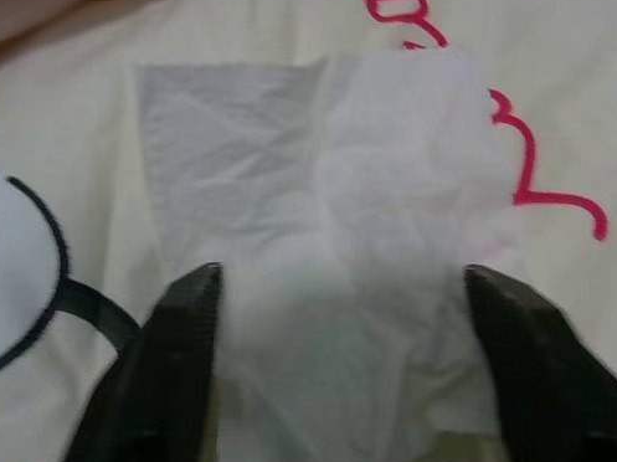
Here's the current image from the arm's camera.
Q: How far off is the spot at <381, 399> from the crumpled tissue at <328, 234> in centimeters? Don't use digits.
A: four centimetres
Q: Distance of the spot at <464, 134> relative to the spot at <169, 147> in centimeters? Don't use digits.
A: seven centimetres
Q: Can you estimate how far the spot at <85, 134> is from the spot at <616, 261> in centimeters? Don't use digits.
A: twelve centimetres
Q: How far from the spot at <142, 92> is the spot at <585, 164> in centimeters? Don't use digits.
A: eleven centimetres
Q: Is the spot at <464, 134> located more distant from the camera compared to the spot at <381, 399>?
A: yes
